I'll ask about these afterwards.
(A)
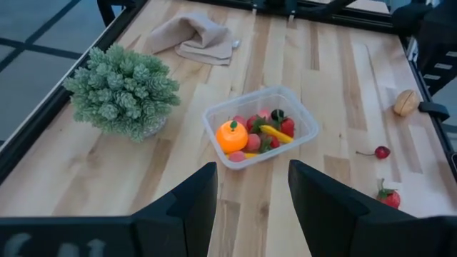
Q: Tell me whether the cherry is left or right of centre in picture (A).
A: Right.
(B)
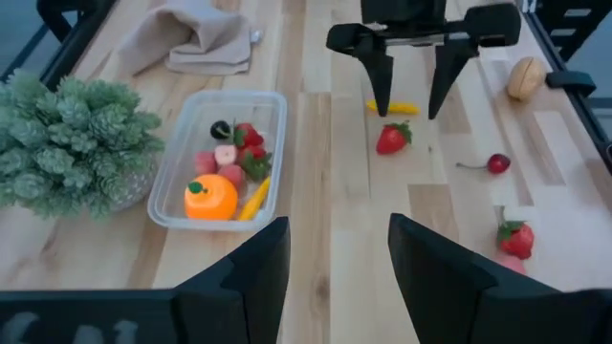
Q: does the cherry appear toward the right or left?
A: Right.
